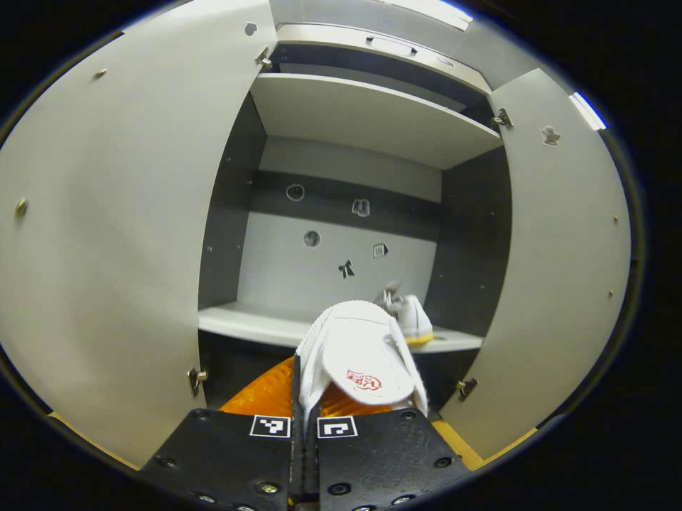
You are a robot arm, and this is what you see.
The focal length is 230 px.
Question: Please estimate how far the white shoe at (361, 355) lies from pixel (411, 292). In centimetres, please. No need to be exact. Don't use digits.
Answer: forty-eight centimetres

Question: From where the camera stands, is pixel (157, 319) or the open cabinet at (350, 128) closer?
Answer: pixel (157, 319)

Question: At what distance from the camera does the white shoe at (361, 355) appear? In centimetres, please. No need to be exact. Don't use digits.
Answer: twelve centimetres

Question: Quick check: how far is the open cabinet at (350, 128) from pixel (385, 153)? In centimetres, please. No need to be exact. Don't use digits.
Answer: fourteen centimetres

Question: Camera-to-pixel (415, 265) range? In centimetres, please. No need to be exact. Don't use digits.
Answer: fifty-six centimetres

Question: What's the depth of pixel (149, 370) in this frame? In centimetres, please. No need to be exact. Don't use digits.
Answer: thirteen centimetres

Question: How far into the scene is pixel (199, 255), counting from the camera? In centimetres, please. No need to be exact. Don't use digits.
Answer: twenty-four centimetres

